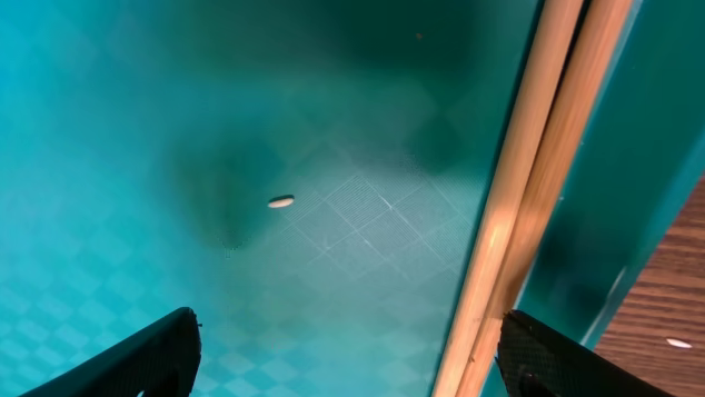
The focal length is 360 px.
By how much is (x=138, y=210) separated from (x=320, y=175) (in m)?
0.061

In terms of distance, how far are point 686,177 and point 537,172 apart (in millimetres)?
26

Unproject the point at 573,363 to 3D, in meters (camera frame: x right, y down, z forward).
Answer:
(0.040, 0.030, 0.066)

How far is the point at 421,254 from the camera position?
105mm

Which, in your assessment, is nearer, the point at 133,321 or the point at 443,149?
the point at 443,149

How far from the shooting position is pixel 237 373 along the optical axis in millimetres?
148

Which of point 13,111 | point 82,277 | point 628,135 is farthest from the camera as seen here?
point 82,277

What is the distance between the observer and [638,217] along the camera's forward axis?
0.076 meters

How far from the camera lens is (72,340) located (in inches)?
6.02

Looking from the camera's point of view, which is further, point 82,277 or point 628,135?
point 82,277

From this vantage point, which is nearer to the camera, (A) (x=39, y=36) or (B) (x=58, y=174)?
(A) (x=39, y=36)

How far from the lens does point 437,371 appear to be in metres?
0.131

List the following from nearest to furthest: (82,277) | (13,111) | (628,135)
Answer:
(628,135) → (13,111) → (82,277)

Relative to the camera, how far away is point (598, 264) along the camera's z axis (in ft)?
0.276

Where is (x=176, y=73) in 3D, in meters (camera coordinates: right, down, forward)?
(-0.043, -0.031, 0.087)

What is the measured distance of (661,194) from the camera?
0.235ft

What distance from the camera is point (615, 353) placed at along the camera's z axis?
118mm

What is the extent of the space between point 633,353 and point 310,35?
0.137 metres

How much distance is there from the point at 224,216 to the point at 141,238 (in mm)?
33

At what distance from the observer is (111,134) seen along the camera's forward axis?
0.098 metres

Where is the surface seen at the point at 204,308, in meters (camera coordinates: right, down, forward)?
(-0.054, 0.040, 0.130)

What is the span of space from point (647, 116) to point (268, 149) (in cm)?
8.4

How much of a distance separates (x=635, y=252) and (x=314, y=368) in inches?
4.39
